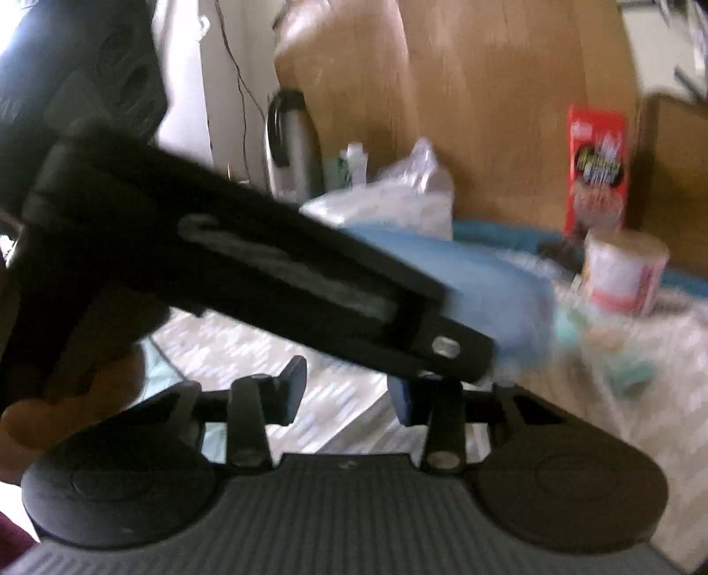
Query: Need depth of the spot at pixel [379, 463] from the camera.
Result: 56 millimeters
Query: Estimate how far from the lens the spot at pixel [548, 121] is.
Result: 420 millimeters
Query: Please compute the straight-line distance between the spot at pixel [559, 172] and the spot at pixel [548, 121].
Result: 87 millimeters
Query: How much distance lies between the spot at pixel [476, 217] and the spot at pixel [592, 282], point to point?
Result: 396 millimeters
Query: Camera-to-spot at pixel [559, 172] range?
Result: 442 millimeters
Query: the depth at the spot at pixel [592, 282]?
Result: 208 millimeters
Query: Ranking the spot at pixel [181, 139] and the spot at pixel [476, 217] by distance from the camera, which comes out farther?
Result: the spot at pixel [181, 139]
